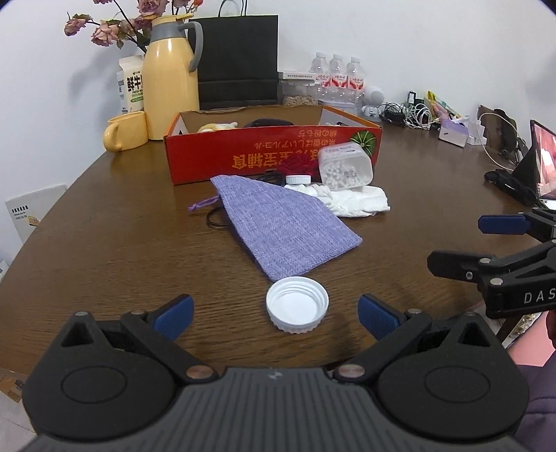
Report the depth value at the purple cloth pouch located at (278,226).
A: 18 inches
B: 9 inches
B: 9 inches
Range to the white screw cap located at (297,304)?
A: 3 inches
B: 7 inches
B: 7 inches
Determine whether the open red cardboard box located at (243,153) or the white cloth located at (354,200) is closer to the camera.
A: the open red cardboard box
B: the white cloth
B: the white cloth
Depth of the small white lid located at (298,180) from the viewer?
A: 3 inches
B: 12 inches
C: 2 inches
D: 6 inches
B: 12 inches
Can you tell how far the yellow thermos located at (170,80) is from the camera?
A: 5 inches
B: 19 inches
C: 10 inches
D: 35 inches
B: 19 inches
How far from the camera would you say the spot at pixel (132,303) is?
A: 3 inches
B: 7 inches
B: 7 inches
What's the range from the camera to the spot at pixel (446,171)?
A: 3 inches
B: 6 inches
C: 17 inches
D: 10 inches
C: 17 inches
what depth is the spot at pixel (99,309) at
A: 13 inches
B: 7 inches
B: 7 inches
